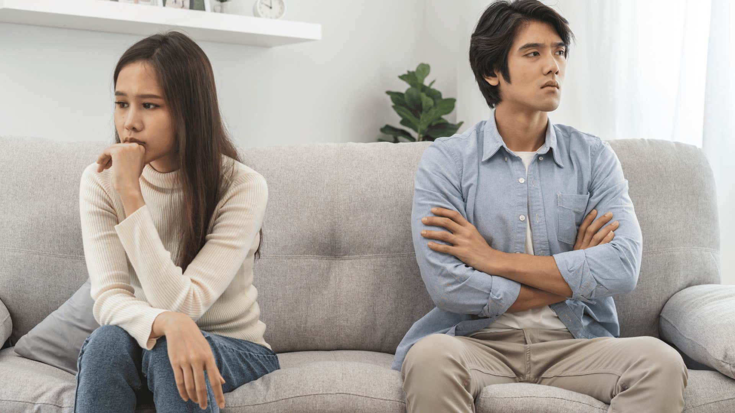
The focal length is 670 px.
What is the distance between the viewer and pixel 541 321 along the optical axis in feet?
5.59

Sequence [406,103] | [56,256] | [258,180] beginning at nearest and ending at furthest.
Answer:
[258,180], [56,256], [406,103]

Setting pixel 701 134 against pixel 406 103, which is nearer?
pixel 701 134

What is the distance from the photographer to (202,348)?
4.12ft

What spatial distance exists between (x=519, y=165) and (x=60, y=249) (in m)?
1.28

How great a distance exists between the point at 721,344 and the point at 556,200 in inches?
20.3

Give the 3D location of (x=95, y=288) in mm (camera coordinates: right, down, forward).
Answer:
(-577, 173, 1427)

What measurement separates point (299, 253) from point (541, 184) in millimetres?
707

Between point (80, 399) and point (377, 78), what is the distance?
9.81 feet

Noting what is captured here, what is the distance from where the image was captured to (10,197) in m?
1.88

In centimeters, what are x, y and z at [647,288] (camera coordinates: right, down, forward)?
(82, 24, 197)

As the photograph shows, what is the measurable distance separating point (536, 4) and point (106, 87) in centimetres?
212

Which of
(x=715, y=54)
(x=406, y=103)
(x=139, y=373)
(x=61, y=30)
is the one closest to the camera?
(x=139, y=373)

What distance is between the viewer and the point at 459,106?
3764 mm

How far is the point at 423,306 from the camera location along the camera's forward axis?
6.40 ft

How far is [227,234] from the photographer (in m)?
1.47

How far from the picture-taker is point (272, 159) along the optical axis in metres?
2.02

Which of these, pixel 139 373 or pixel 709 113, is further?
pixel 709 113

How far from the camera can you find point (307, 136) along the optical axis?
3.73 meters

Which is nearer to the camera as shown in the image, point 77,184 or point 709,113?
point 77,184

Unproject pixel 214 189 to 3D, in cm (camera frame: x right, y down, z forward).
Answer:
(-35, -4, 153)

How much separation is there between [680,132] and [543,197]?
1.02 meters

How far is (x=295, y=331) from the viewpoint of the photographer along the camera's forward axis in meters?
1.92
